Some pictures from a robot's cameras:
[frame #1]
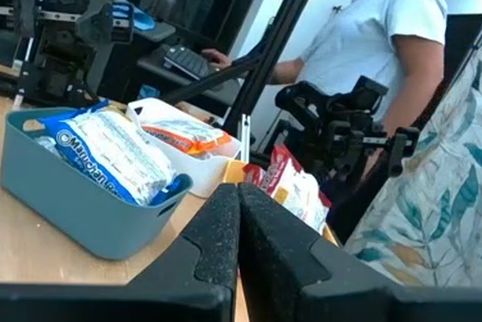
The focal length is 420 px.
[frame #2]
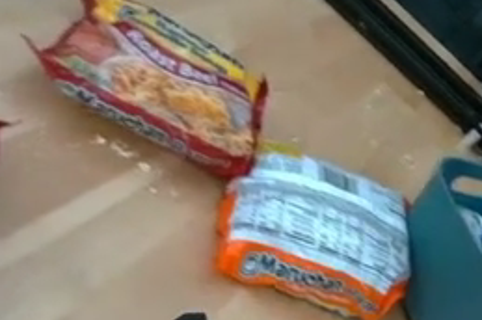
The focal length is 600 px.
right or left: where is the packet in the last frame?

left

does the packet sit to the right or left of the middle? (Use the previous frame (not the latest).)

left

